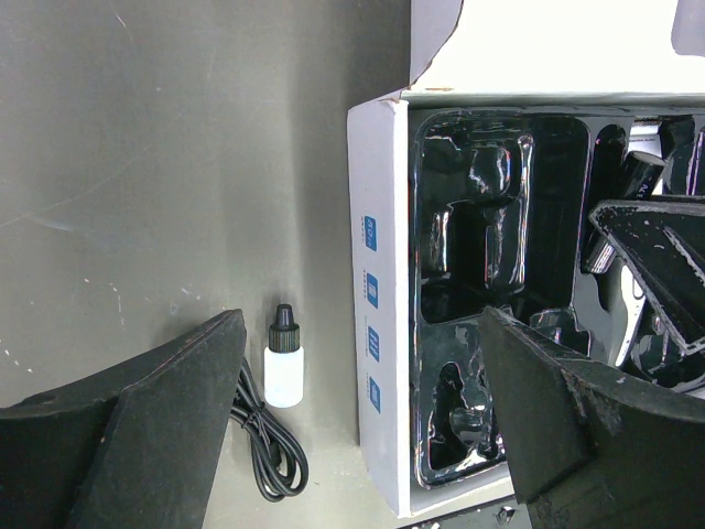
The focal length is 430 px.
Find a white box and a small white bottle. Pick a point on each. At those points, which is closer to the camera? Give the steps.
White box: at (508, 52), depth ~ 17.4 cm
Small white bottle: at (284, 352), depth ~ 22.2 cm
Compare the depths: 17.4 < 22.2
Closer: white box
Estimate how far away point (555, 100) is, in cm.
20.1
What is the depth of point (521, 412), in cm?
10.9
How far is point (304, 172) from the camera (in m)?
0.220
